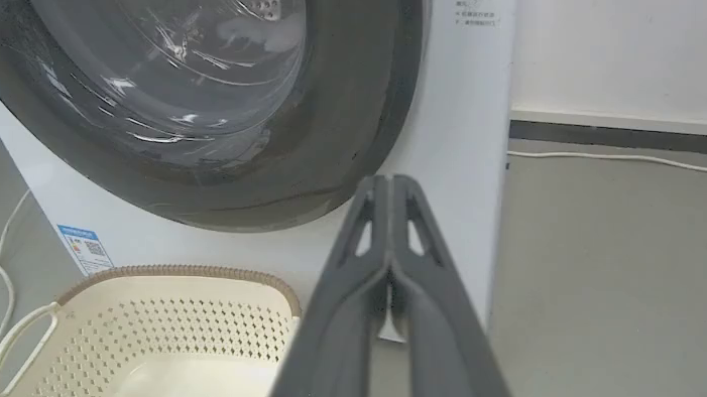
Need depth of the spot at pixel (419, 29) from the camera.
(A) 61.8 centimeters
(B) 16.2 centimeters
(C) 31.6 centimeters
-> C
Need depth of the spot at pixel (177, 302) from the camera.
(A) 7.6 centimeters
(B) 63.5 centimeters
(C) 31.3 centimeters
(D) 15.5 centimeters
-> B
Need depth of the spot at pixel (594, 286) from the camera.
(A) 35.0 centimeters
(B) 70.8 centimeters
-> B
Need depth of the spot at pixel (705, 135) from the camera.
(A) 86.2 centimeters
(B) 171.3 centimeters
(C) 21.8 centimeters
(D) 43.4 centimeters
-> A
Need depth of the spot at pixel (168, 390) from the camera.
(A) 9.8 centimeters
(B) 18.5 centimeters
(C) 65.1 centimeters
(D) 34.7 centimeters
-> C
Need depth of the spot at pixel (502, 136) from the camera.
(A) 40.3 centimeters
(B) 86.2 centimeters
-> A
